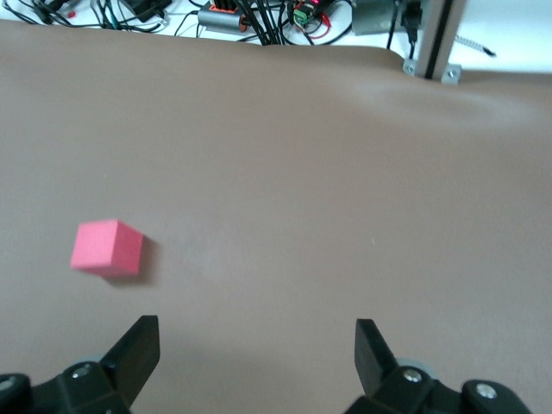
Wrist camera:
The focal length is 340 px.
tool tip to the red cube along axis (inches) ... 9.9
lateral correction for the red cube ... left
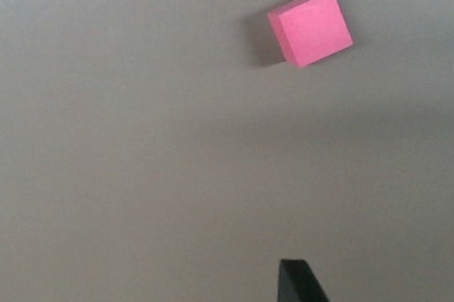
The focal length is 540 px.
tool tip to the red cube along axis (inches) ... 15.2
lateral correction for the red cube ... right
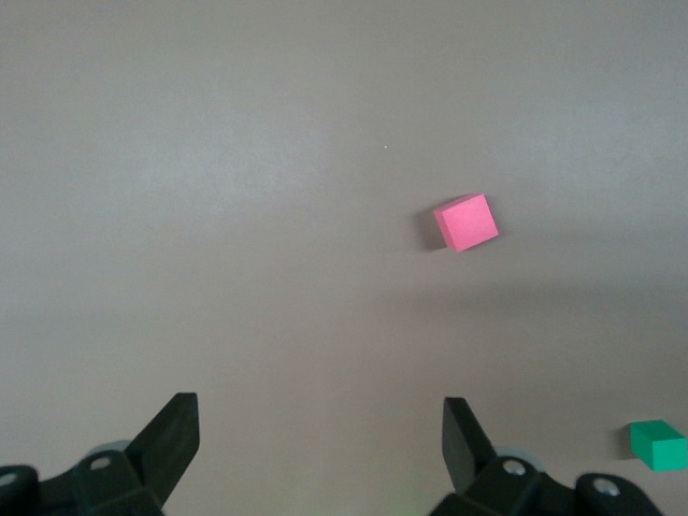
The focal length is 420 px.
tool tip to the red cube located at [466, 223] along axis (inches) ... 15.4
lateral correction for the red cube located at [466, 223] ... right
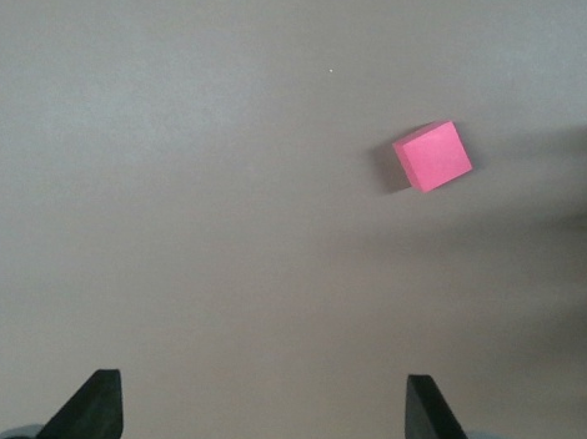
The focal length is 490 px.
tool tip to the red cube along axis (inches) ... 14.7
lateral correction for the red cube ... right
